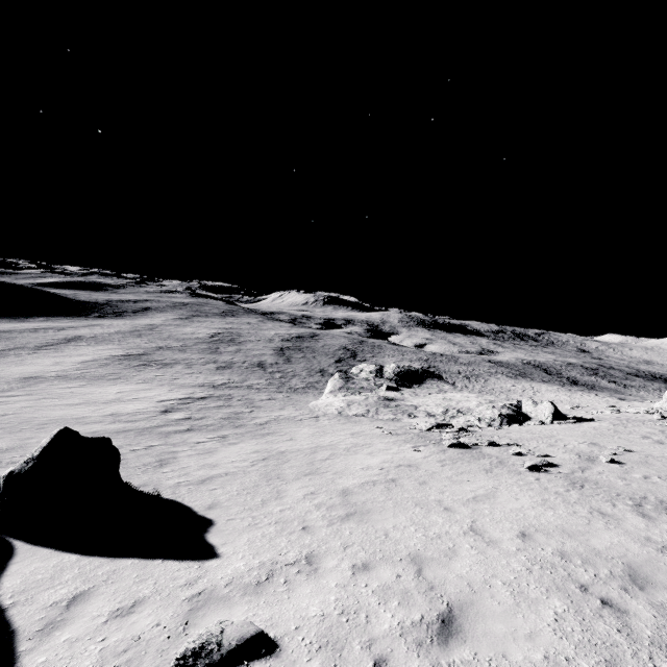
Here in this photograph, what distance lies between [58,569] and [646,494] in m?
15.9

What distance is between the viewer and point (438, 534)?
803cm

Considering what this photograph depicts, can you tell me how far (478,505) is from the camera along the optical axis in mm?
9750

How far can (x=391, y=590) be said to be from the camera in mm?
5914

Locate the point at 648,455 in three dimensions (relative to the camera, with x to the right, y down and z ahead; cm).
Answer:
(1467, 570, 1552)

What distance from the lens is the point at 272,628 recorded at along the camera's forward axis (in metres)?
5.03

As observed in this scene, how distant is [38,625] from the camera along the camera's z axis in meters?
5.15

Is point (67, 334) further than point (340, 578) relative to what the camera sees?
Yes

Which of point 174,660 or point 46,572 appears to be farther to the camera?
point 46,572

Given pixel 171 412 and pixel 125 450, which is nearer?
pixel 125 450

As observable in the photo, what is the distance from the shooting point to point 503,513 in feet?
30.3

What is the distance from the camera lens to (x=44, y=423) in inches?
812

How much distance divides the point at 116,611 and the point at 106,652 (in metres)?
0.94

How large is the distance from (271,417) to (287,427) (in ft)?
14.7

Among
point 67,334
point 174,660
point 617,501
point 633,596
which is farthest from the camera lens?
point 67,334

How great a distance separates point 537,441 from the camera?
19.3m

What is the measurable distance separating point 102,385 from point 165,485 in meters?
33.0

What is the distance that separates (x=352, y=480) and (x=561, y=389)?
6454 cm

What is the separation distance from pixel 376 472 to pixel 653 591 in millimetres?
8265

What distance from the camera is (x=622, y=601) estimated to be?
5.59 metres

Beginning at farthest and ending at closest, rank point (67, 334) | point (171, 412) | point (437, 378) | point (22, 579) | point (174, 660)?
point (67, 334) > point (437, 378) > point (171, 412) > point (22, 579) > point (174, 660)

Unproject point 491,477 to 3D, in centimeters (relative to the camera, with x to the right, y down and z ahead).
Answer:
(587, 537, 1240)

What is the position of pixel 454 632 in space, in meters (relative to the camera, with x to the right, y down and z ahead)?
(1.79, 4.41, 4.93)
